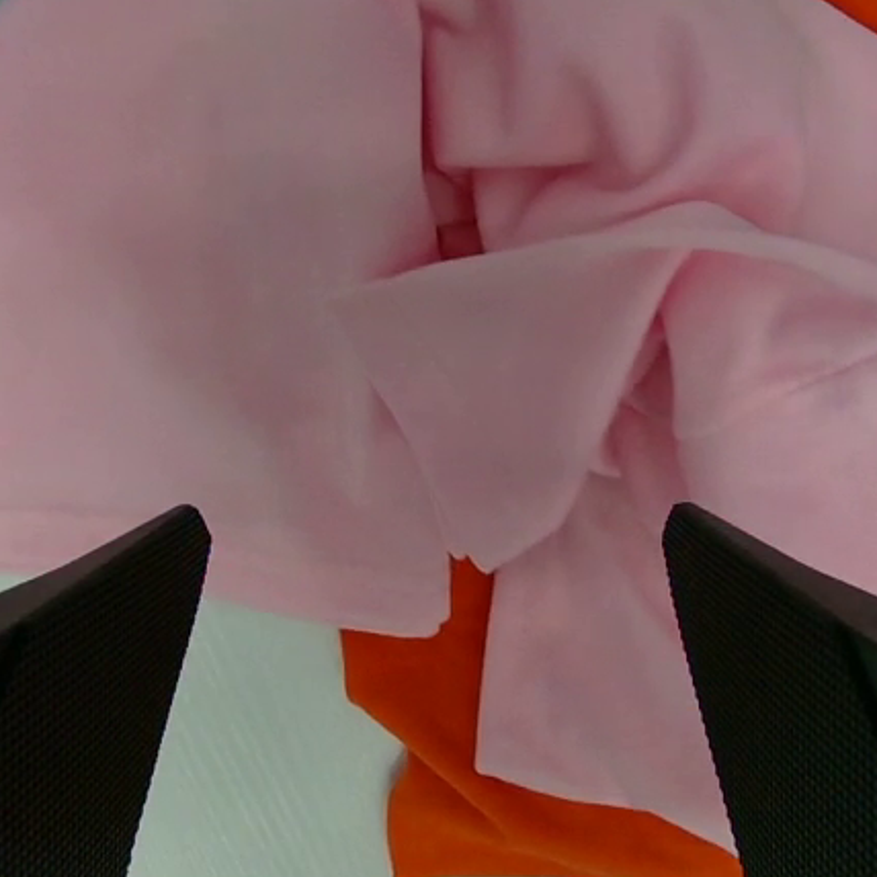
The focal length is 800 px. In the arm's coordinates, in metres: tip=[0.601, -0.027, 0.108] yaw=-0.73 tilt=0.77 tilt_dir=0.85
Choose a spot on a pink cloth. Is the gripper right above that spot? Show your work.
Pink cloth: pixel (130, 281)
Spot straight below the gripper: (435, 477)
Gap right in the image ≈ -0.084 m
Gap up in the image ≈ 0.050 m
Image right, in the arm's axes = (cos(yaw), sin(yaw)) = (cos(-0.73), sin(-0.73)) = (0.745, -0.667)
Image up, in the arm's axes = (-sin(yaw), cos(yaw)) = (0.667, 0.745)
Move = gap right · image right + gap up · image up = -0.084 · (0.745, -0.667) + 0.050 · (0.667, 0.745) = (-0.029, 0.093) m
New position = tip + move = (0.601, -0.027) + (-0.029, 0.093) = (0.572, 0.066) m
Distance to move = √((-0.029)² + 0.093²) = 0.097 m
Lined up (within 0.02 m)? 0.097 ≥ 0.02, so no
